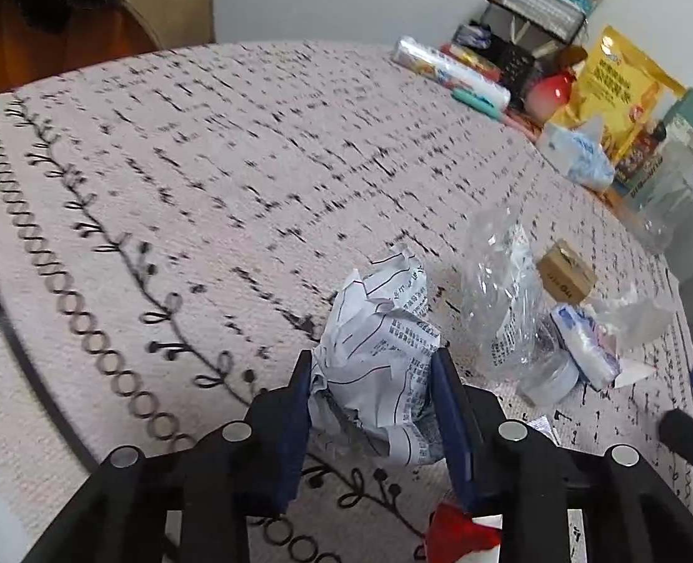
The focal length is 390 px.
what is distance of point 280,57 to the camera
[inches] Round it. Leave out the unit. 15
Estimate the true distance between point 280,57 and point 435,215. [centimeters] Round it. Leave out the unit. 27
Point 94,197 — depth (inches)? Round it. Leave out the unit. 7
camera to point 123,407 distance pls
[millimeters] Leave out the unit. 117
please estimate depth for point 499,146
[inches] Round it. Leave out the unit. 18
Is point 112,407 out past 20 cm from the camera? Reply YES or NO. NO
